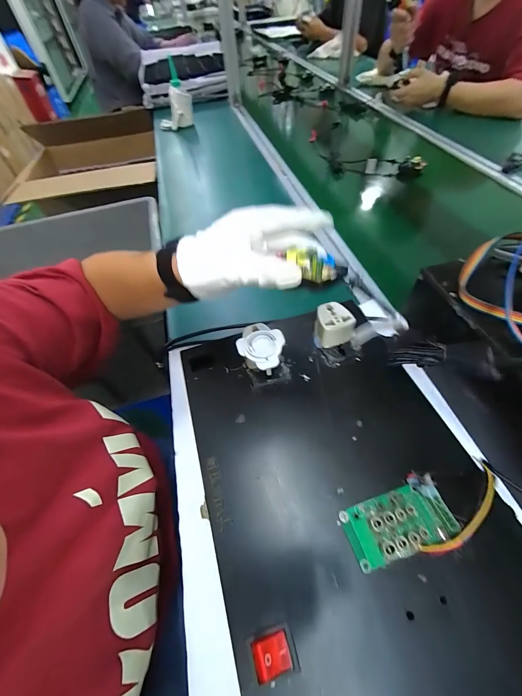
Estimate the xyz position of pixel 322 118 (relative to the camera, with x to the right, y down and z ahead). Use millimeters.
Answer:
(242, -906, 1127)

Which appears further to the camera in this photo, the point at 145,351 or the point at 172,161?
the point at 172,161

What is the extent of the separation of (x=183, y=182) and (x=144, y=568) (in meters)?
1.128

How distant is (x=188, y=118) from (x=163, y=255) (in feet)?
3.573

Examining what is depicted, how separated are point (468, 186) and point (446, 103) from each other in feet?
1.256

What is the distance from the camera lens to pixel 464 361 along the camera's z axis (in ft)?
0.818

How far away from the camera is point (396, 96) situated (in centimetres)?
93.5

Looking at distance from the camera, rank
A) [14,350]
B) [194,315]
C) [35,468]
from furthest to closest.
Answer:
[194,315], [14,350], [35,468]

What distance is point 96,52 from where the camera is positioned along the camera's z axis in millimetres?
1632

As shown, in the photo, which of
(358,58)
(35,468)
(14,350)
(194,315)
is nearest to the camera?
(35,468)

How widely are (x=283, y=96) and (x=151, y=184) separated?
713 mm

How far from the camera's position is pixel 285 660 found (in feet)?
0.601

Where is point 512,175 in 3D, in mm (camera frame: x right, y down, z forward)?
(564, -387, 639)

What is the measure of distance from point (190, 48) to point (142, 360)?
1806 millimetres

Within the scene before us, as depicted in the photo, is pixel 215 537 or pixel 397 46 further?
pixel 397 46

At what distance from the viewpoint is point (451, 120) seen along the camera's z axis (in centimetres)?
92.9

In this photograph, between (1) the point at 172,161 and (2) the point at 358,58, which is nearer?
(1) the point at 172,161

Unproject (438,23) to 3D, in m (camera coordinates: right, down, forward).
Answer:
(0.582, -1.062, 0.933)

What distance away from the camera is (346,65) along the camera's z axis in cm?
116.0

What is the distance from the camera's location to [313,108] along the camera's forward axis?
1125mm

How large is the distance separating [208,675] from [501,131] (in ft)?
4.591

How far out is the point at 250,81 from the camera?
1.549 metres

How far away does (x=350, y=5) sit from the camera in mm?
1048
